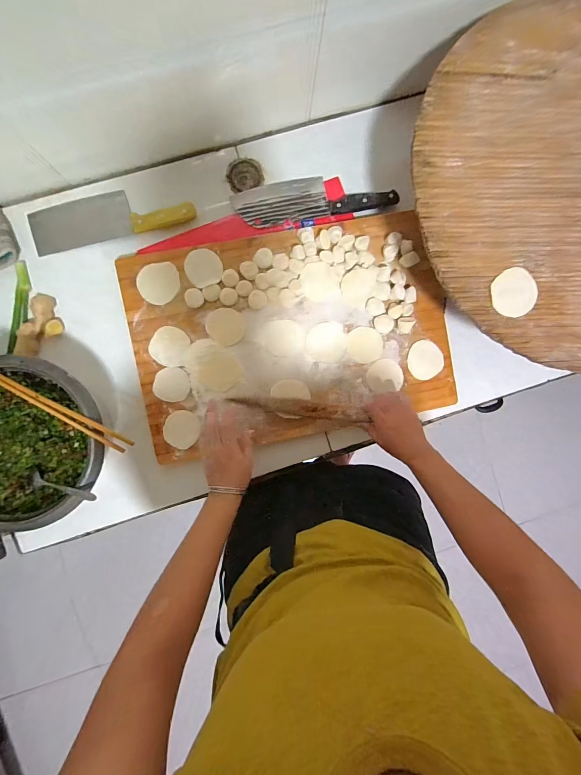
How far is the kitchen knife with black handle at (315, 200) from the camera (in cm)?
58.4
